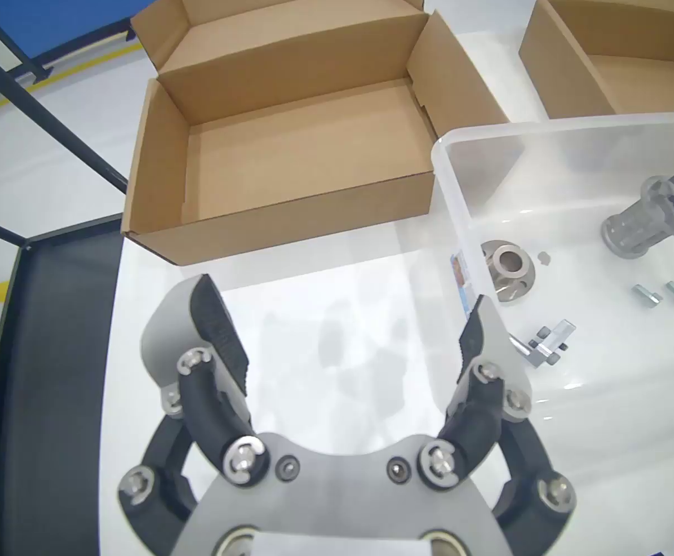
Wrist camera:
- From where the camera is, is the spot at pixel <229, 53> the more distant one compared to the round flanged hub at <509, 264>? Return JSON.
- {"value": true}
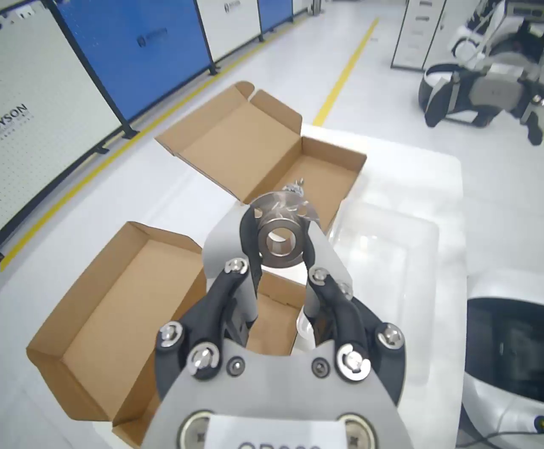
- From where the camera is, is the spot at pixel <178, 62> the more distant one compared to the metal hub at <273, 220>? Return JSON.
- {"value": true}
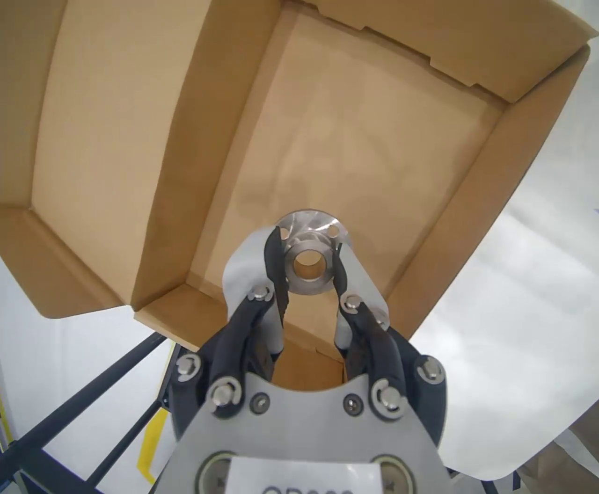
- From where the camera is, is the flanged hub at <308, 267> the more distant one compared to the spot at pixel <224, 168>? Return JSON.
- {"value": false}
